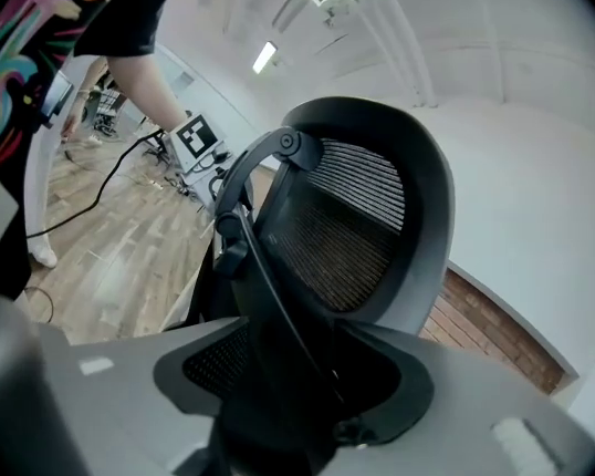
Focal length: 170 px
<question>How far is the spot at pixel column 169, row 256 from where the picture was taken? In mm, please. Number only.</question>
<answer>1341</answer>
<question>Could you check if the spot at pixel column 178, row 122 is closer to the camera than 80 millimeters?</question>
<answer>No.</answer>
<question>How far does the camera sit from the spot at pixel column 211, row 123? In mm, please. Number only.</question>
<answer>227</answer>
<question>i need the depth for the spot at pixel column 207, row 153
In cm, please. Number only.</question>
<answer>24.4</answer>
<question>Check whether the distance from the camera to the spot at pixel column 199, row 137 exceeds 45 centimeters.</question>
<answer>No.</answer>
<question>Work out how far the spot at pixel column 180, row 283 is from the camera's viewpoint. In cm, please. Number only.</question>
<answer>121.9</answer>
